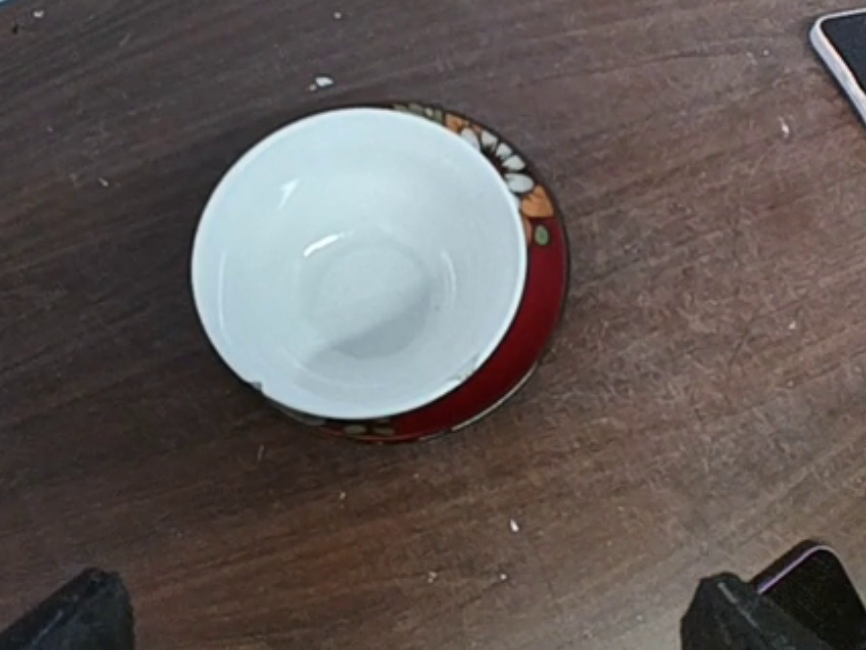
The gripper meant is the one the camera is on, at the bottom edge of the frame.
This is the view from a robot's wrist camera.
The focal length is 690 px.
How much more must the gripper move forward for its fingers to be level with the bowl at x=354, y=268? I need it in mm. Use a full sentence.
Looking down the gripper's axis, the fingertips are behind the bowl at x=354, y=268 by 194 mm.
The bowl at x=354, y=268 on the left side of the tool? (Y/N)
Y.
